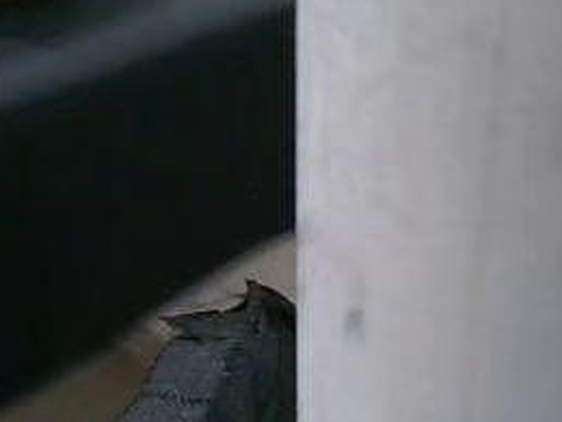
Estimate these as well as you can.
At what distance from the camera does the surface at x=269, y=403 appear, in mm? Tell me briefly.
Roughly 80 millimetres.

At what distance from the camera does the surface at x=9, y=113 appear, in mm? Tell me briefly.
Roughly 261 millimetres.

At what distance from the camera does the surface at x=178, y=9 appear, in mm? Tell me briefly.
Roughly 288 millimetres.

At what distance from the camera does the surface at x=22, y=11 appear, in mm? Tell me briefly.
Roughly 276 millimetres.

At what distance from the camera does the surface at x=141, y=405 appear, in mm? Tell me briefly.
Roughly 74 millimetres.

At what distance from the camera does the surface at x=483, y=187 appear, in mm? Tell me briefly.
Roughly 49 millimetres.

